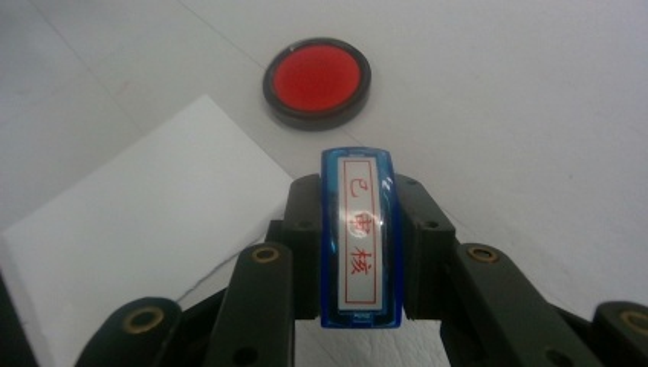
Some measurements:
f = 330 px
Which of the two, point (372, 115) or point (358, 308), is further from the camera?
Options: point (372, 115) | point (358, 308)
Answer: point (372, 115)
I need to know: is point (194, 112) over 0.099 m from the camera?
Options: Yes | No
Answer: Yes
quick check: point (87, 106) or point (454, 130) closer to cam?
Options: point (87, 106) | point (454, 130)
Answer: point (454, 130)
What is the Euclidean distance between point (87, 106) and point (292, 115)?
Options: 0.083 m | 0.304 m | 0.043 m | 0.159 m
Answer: 0.159 m
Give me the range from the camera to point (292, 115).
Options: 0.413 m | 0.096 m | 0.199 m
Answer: 0.199 m
